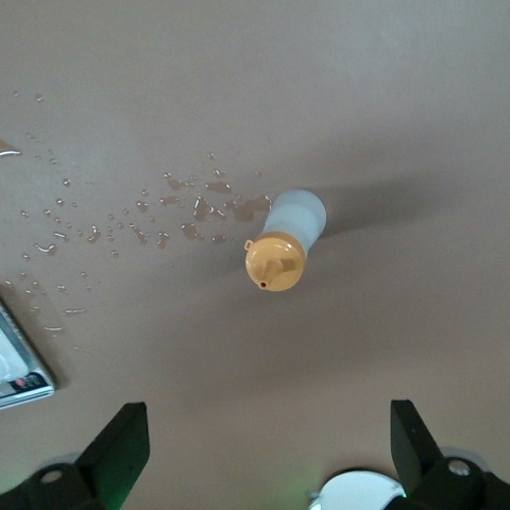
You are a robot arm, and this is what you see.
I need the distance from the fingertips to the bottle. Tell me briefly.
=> roughly 28.3 centimeters
